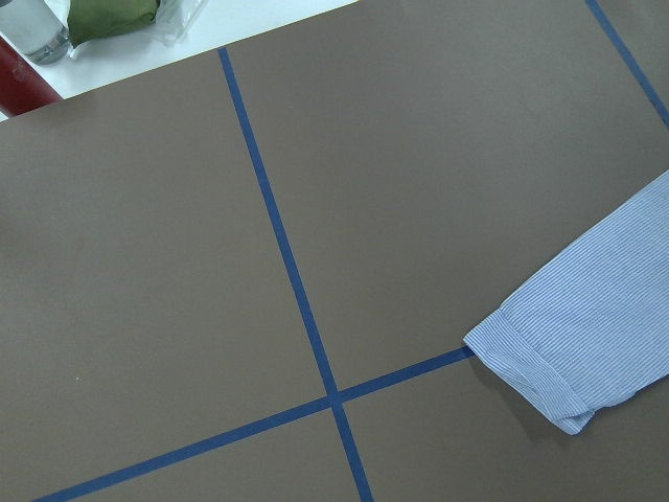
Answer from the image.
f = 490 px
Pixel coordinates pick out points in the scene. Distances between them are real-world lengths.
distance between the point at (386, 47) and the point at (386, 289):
27 cm
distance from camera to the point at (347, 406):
42 cm
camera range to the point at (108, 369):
44 cm
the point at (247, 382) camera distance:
43 cm
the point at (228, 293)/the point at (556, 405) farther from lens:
The point at (228, 293)
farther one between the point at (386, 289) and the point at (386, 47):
The point at (386, 47)
